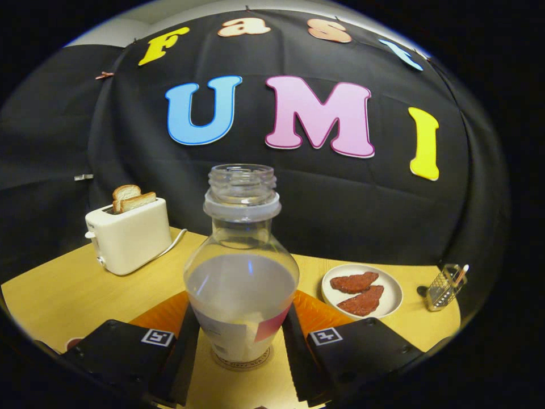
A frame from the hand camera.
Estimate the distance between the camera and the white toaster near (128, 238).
314 mm
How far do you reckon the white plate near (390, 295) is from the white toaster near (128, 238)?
599 mm
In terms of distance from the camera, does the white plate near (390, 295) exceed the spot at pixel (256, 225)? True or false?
true
